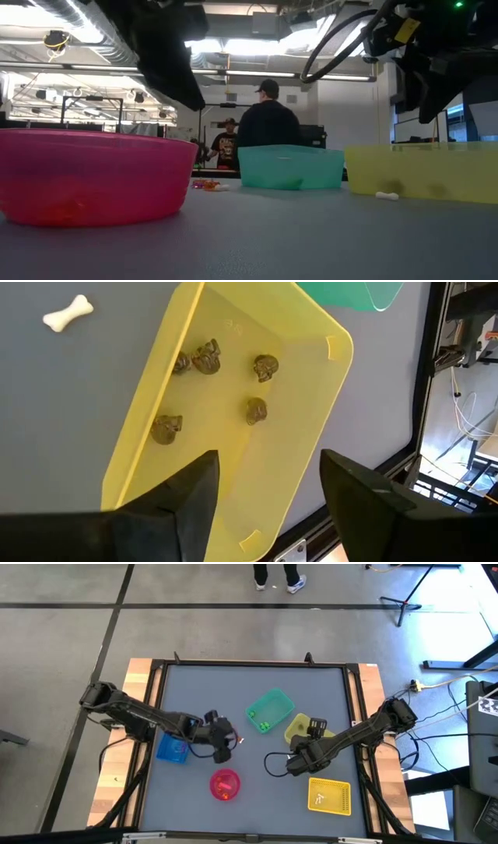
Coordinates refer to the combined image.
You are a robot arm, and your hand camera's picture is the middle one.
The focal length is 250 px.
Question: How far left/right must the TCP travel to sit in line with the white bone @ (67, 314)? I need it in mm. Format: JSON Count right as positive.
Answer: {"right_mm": -110}

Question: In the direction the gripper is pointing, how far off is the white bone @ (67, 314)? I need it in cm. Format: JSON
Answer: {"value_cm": 5.4}

